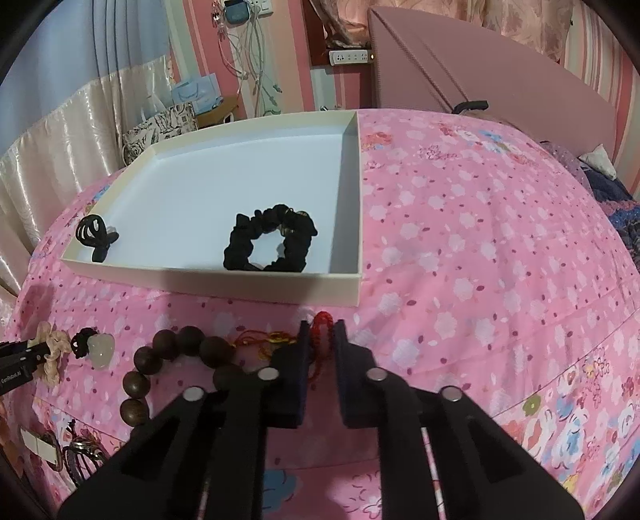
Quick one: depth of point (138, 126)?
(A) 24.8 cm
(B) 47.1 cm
B
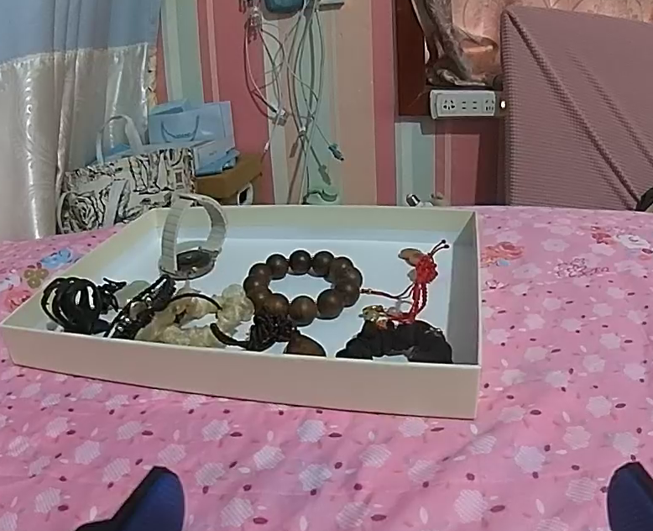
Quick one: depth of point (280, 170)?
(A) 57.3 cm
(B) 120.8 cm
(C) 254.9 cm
B
